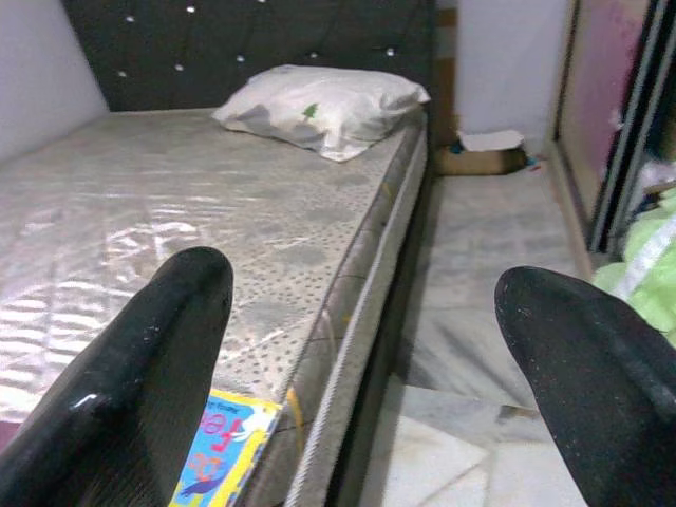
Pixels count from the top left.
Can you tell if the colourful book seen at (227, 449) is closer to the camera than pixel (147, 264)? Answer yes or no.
yes

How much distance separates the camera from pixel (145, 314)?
about 0.070 m

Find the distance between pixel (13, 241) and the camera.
about 0.943 m

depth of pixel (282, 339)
about 0.595 m

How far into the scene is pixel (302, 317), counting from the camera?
about 0.626 m

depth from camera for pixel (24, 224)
about 1.010 m

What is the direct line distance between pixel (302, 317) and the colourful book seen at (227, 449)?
about 0.216 m

